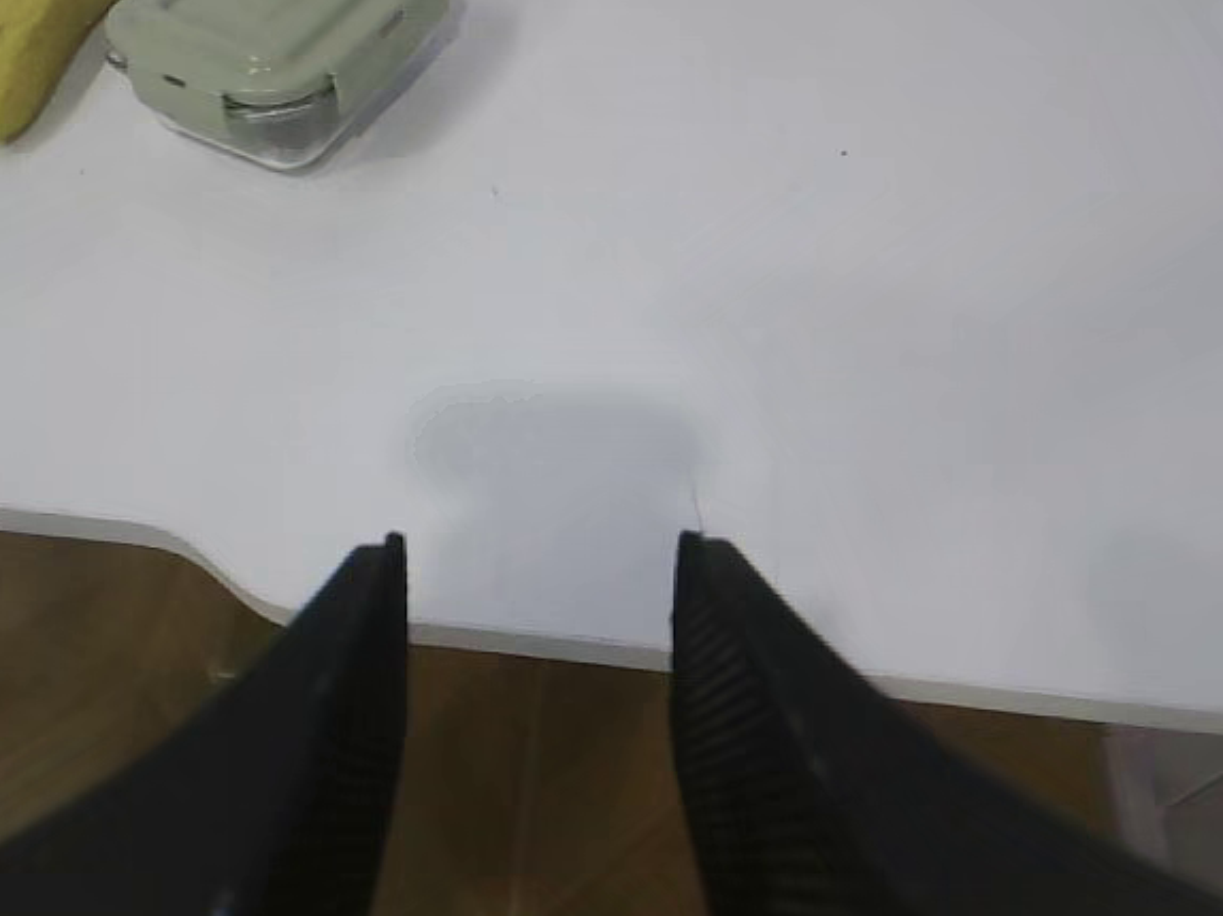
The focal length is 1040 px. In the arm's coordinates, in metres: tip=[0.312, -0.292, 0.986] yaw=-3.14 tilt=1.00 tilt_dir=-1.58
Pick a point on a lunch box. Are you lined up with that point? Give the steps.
Lunch box: at (278, 22)
Going straight down, the gripper lands at: (516, 881)
Error right in the image ~ -0.093 m
Error up in the image ~ 0.308 m
Image right, in the arm's axes = (cos(yaw), sin(yaw)) = (cos(-3.14), sin(-3.14)) = (-1.000, -0.002)
Image up, in the arm's axes = (-sin(yaw), cos(yaw)) = (0.002, -1.000)
Move = error right * image right + error up * image up = -0.093 * (-1.000, -0.002) + 0.308 * (0.002, -1.000) = (0.094, -0.308) m
Goal = tip + move = (0.312, -0.292) + (0.094, -0.308) = (0.406, -0.600) m
Length of the move = sqrt(0.094**2 + (-0.308)**2) = 0.322 m
Lined up (within 0.02 m)? 0.322 >= 0.02, so no
